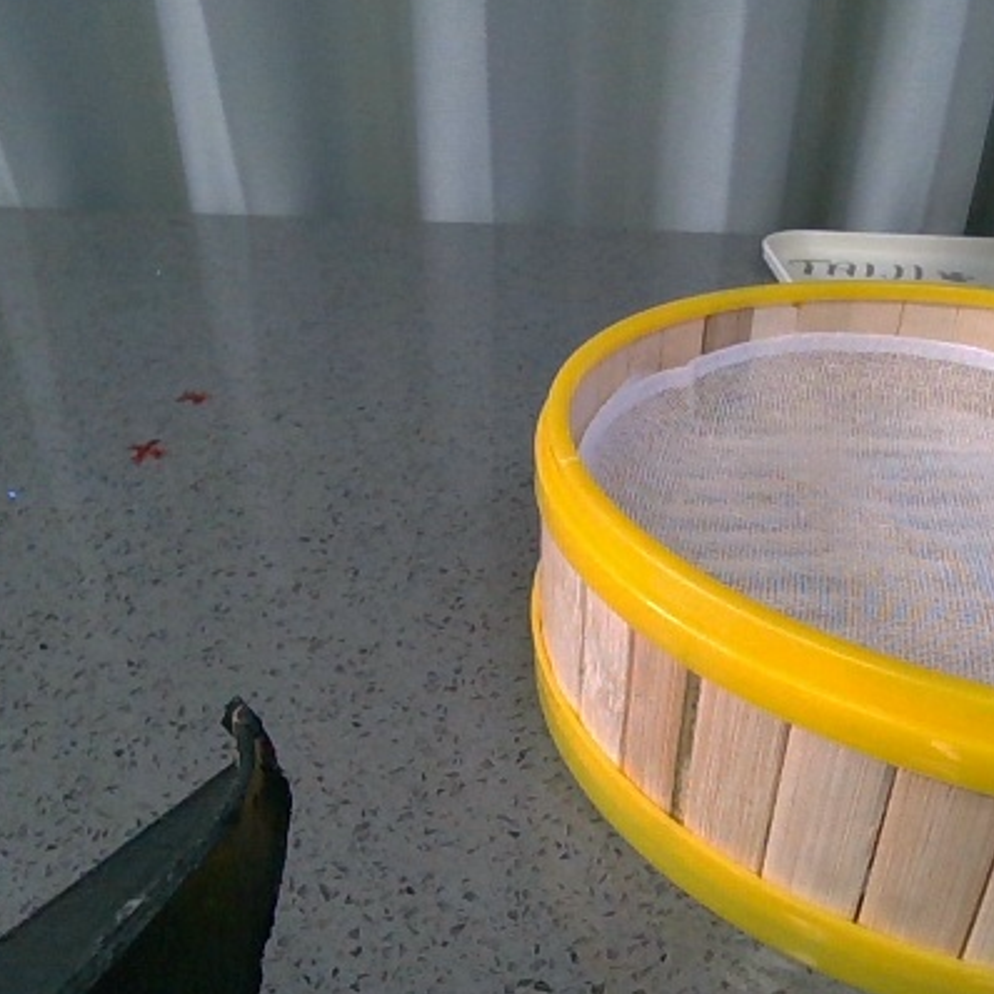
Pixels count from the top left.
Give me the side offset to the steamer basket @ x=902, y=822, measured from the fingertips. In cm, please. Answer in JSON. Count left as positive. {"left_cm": -3.9}
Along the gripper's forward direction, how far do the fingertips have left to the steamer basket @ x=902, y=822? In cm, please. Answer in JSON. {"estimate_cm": 4.0}
